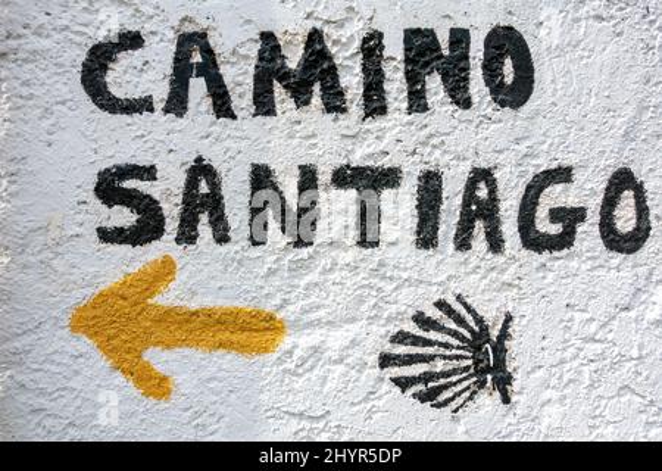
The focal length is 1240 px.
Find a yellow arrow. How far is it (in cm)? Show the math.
Location: (166, 327)
Edge pixels: (71, 320), (284, 334)
Size in pixels = sqrt((284 - 71)^2 + (334 - 320)^2) = 213 px
Actual size: about 22.4 cm
Distance = focal length * actual size / size in pixels = 1240 * 22.4 / 213 = 130.4 cm
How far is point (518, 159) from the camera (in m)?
1.312
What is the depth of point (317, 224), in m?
1.310
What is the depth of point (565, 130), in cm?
131.5
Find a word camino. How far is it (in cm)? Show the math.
Location: (324, 71)
Edge pixels: (81, 80), (531, 66)
Size in pixels = sqrt((531 - 81)^2 + (80 - 66)^2) = 450 px
Actual size: about 47.7 cm
Distance = focal length * actual size / size in pixels = 1240 * 47.7 / 450 = 131.4 cm
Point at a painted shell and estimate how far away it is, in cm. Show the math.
Location: (450, 356)
Edge pixels: (380, 361), (506, 353)
Size in pixels = sqrt((506 - 380)^2 + (361 - 353)^2) = 126 px
Actual size: about 13.4 cm
Distance = focal length * actual size / size in pixels = 1240 * 13.4 / 126 = 131.9 cm
